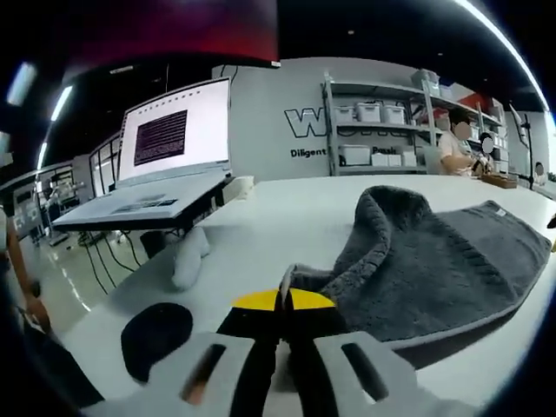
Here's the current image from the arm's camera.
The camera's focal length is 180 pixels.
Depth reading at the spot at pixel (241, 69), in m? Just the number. 2.53
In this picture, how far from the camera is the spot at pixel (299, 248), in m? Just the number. 0.30
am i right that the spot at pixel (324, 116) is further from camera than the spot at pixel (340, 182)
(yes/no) Yes
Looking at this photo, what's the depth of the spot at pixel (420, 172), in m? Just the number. 2.27
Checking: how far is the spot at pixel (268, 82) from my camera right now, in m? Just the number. 2.62
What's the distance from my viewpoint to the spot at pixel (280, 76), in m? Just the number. 2.59
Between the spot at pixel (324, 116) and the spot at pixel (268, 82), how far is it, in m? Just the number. 1.14
